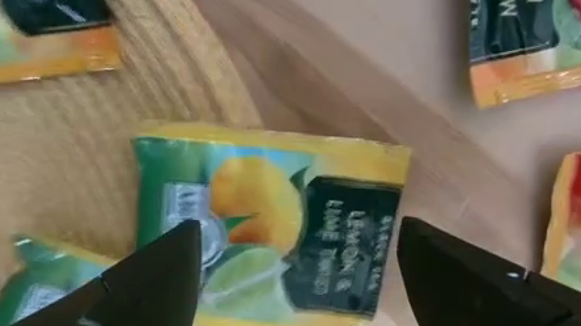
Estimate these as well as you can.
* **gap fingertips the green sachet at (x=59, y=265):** 7.8cm.
